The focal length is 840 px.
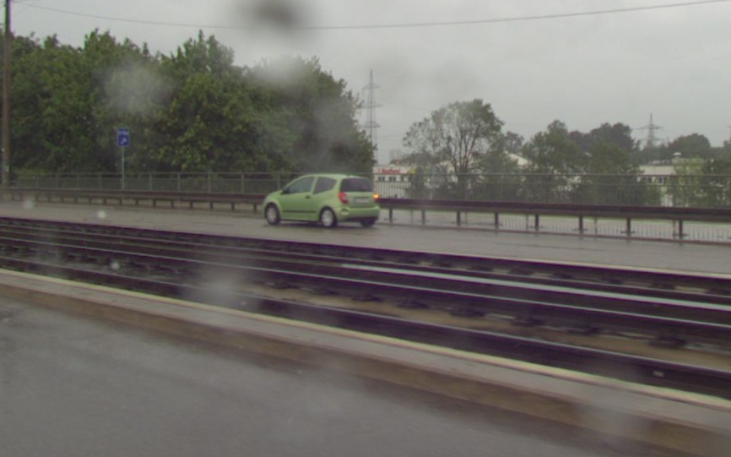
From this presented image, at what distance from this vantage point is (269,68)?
7666cm

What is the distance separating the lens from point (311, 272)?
1106 centimetres

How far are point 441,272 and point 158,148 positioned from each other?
38864 mm

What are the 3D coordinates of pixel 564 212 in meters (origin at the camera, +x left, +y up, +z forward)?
(-5.04, 0.39, 21.02)

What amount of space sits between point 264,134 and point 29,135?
1580 cm

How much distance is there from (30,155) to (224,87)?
1430cm

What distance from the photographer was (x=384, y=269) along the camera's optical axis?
11227mm

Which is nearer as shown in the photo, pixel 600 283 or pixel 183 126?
pixel 600 283

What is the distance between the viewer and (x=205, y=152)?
44.5 metres

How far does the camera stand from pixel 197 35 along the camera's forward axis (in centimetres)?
5248

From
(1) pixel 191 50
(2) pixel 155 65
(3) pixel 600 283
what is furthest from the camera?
(2) pixel 155 65

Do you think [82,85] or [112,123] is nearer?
[112,123]

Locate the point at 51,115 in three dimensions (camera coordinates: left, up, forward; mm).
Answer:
(18171, 6450, 49940)

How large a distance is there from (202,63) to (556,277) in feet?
138

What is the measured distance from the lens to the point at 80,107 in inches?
1942

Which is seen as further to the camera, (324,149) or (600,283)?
(324,149)

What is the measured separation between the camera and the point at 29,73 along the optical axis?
53.2 meters

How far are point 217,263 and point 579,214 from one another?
1114 cm

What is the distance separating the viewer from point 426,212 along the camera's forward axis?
24235 mm

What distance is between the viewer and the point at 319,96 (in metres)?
70.5

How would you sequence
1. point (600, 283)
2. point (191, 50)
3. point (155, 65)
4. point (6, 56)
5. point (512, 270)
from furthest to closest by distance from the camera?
point (6, 56) > point (155, 65) > point (191, 50) > point (512, 270) > point (600, 283)

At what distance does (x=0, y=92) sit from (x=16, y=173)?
7.45 meters

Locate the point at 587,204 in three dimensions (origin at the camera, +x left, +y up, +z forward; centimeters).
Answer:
(-659, 69, 2461)
